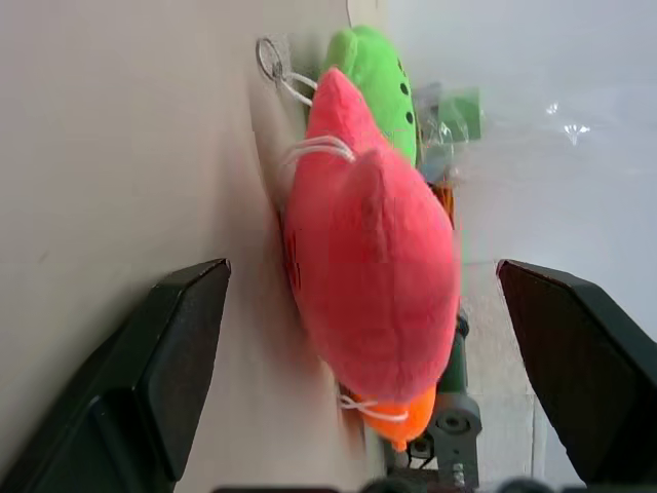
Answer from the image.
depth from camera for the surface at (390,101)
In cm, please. 18.3 centimeters
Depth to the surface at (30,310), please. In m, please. 0.065 meters
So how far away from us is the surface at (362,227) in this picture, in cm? 9.7 centimeters
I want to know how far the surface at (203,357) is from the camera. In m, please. 0.081 meters
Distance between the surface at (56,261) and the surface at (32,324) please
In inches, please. 0.4 inches
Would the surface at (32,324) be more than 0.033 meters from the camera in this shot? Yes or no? Yes
